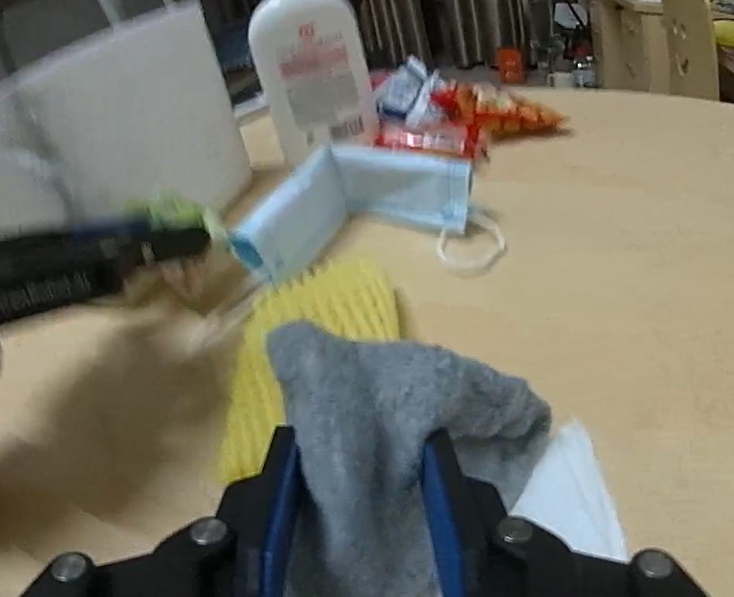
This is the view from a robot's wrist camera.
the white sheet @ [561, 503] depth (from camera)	12.8 centimeters
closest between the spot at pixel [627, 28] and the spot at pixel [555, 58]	the spot at pixel [627, 28]
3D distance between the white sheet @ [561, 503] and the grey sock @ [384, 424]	6.7 centimeters
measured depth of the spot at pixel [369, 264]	22.1 centimeters
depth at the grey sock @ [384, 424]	10.9 centimeters
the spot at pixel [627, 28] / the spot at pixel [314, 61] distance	162.3 centimeters
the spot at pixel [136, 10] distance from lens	256.7 centimeters
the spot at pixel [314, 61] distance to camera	30.6 centimeters
